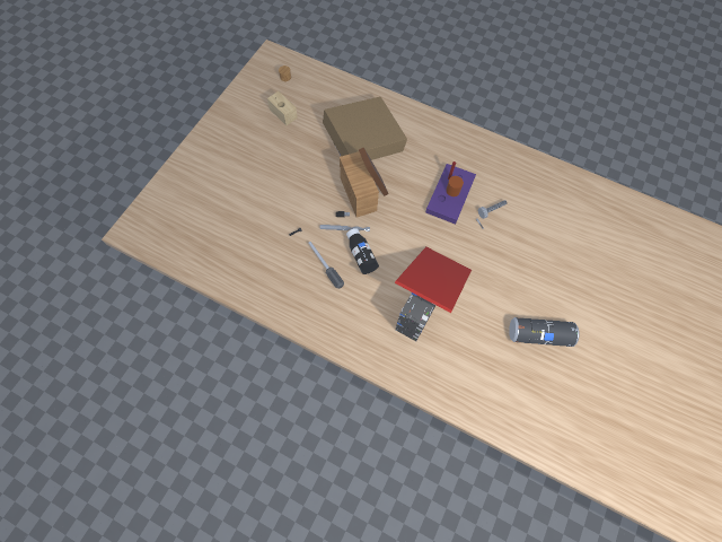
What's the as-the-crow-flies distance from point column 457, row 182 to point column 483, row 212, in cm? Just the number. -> 9.6
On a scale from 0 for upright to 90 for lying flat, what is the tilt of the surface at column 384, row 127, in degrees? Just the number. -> 81
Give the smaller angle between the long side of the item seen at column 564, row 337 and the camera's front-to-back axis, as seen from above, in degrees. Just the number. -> 88
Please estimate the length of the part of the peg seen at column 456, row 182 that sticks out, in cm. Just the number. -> 3.8
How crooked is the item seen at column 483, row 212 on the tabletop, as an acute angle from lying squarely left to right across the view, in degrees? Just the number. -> 27
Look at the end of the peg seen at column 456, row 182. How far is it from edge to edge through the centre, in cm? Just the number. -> 3.5
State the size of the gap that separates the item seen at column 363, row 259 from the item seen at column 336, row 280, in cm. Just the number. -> 4.5
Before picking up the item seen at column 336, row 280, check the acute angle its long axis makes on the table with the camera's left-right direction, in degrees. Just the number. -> 56
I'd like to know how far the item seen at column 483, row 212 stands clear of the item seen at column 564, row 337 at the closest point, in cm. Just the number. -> 25.7
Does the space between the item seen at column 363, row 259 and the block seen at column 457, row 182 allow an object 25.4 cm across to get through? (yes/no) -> No
